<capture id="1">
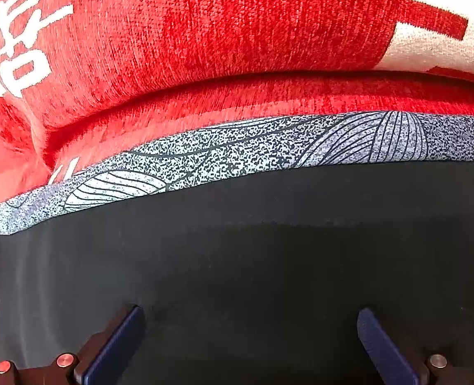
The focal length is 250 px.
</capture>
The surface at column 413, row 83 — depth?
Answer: Roughly 0.143 meters from the viewpoint.
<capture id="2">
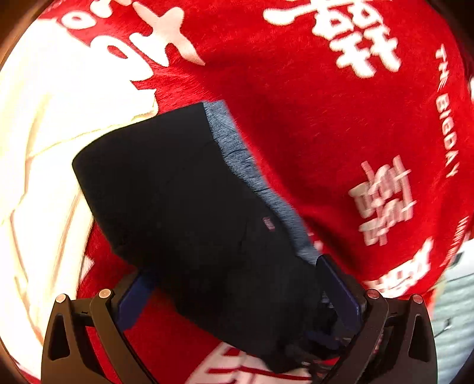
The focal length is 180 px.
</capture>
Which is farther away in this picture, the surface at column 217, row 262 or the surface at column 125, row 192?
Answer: That's the surface at column 217, row 262.
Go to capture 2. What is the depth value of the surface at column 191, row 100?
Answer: Approximately 0.216 meters.
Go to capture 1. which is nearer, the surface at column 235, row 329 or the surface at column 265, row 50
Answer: That's the surface at column 235, row 329.
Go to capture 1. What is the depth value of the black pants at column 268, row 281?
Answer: It's 0.105 meters away.
